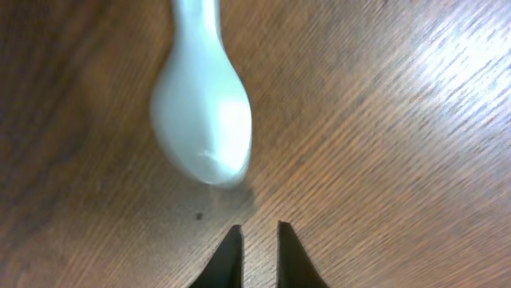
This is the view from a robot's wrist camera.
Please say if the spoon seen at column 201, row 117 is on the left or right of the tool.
Hmm, left.
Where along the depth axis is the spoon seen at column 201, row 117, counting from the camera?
Roughly 0.093 meters from the viewpoint.
